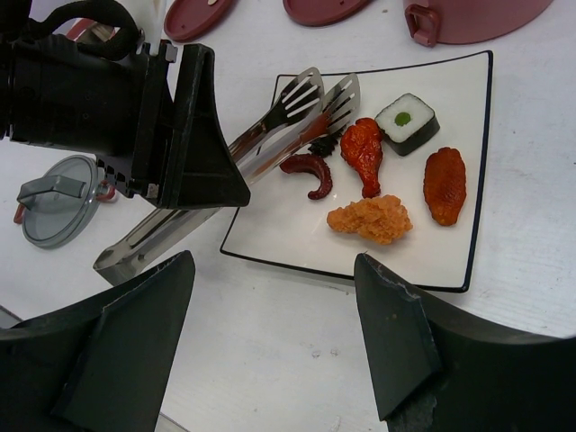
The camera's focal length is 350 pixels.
**Question:** How far away from the viewer does pixel <104, 366> sit? No need to be exact. Reply in plain English.
**Answer:** About 3 inches from the camera.

**Question:** Would you say pixel <245, 92> is behind pixel <492, 115>, depth-wise, from the camera's view?
**Answer:** yep

**Question:** Camera-to-pixel <134, 57> range? No need to be exact. Reply in plain English.
**Answer:** The camera is 8 inches from pixel <134, 57>.

**Question:** Please compute the straight-line distance between pixel <509, 108> and pixel <298, 310>. No need to be exact. Reply in plain English.
**Answer:** roughly 10 inches

**Question:** What's the z-distance of pixel <509, 108> from the camera? No need to be exact. Reply in plain English.
**Answer:** That's 12 inches.

**Question:** how far away is pixel <526, 162> from the camera in this shot
No need to be exact. Reply in plain English.
**Answer:** The camera is 11 inches from pixel <526, 162>.

**Question:** Would you say pixel <298, 310> lies more than 8 inches from where the camera is?
**Answer:** yep

